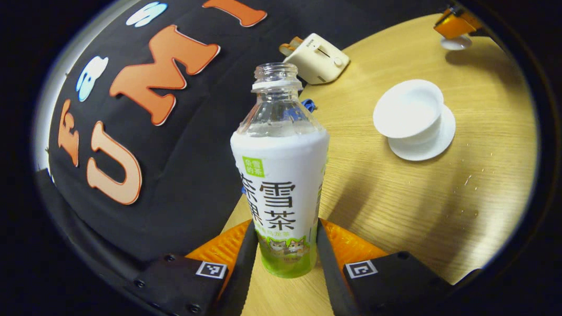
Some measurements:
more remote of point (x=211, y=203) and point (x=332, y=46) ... point (x=211, y=203)
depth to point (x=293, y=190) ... 8.9 centimeters
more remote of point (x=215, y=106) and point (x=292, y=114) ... point (x=215, y=106)
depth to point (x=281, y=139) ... 7.7 centimeters
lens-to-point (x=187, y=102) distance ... 45.8 centimeters
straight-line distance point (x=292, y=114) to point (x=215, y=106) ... 50.4 centimeters
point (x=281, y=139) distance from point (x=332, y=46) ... 50.4 centimeters
